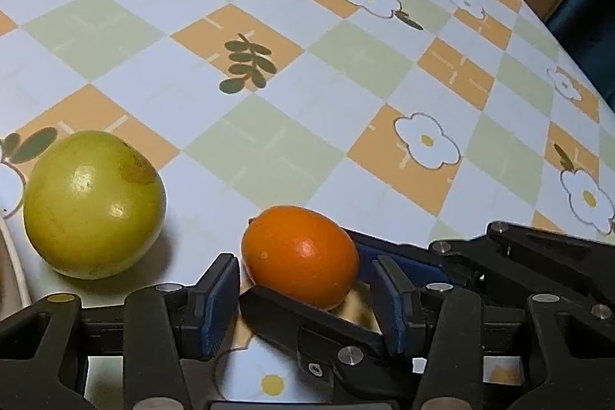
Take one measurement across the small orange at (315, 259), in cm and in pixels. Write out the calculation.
Actual size ≈ 4.1 cm
Opposite edges: (244, 232), (357, 276)
Size in pixels = √((357 - 244)² + (276 - 232)²) = 121 px
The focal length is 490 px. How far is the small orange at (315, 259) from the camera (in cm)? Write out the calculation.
Depth = focal length × actual size / size in pixels = 490 × 4.1 / 121 = 16.6 cm
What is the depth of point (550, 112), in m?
0.352
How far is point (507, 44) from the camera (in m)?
0.400
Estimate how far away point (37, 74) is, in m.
0.197
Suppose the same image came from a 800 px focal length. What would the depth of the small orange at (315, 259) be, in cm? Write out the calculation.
Depth = focal length × actual size / size in pixels = 800 × 4.1 / 121 = 27.1 cm
